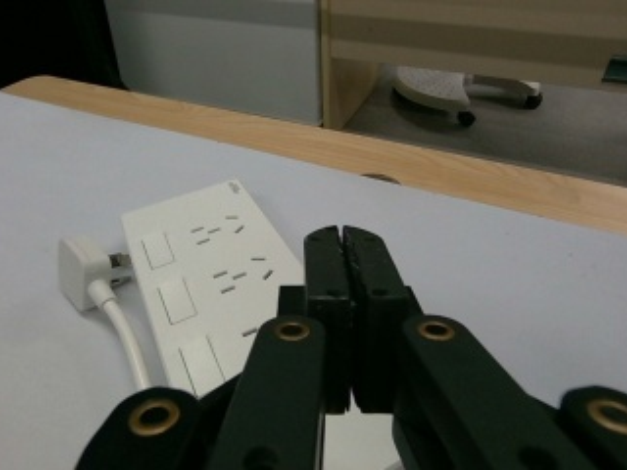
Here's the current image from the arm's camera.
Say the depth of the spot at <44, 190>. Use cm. approx. 35 cm
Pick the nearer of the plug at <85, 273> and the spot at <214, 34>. the plug at <85, 273>
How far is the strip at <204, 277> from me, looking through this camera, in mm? approx. 233 mm
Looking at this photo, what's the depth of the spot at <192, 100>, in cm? approx. 156 cm
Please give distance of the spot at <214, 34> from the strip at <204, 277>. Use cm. approx. 136 cm
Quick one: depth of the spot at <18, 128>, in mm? approx. 434 mm
